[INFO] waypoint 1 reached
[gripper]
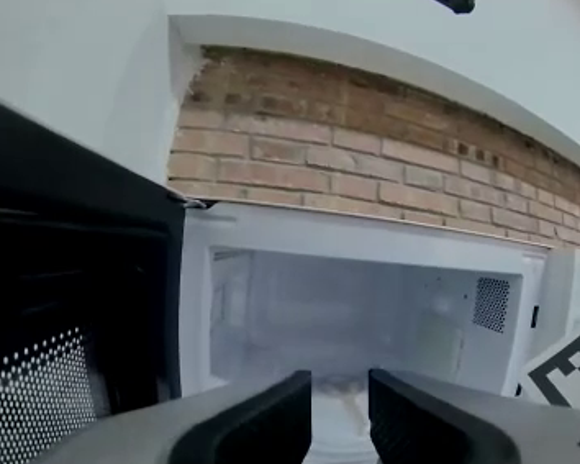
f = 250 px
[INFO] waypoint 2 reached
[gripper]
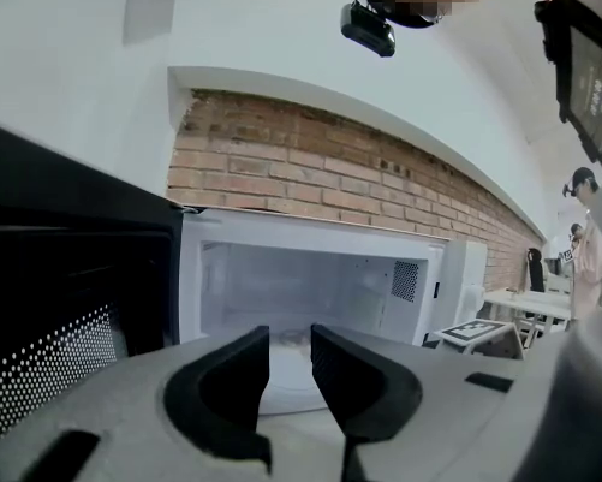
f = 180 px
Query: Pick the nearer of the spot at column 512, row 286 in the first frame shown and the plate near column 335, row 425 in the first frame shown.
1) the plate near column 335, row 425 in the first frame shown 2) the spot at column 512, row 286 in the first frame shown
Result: 2) the spot at column 512, row 286 in the first frame shown
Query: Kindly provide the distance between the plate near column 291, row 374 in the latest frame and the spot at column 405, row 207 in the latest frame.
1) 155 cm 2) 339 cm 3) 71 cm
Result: 3) 71 cm
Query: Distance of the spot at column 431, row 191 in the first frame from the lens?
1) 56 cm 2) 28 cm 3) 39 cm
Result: 1) 56 cm
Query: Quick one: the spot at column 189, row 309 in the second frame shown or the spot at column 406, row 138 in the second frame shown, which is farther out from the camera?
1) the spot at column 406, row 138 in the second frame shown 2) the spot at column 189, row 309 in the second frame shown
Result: 1) the spot at column 406, row 138 in the second frame shown
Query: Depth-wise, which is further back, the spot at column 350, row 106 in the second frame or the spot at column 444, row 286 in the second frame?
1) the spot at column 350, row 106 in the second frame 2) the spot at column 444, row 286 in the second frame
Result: 1) the spot at column 350, row 106 in the second frame
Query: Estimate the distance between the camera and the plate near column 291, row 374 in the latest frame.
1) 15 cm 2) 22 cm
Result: 2) 22 cm
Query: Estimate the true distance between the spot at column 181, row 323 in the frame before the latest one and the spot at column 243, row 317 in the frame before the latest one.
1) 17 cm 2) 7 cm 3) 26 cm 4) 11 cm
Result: 3) 26 cm
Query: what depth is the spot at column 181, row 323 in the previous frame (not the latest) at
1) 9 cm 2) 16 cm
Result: 2) 16 cm
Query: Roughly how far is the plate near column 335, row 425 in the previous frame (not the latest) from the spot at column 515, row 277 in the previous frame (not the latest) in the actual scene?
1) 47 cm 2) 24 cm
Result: 2) 24 cm
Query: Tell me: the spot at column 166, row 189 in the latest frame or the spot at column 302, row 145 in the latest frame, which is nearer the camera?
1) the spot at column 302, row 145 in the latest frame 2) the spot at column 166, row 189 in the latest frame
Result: 2) the spot at column 166, row 189 in the latest frame
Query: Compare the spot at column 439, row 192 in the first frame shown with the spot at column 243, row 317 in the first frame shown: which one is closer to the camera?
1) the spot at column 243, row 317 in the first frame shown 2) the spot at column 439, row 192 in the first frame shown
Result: 1) the spot at column 243, row 317 in the first frame shown
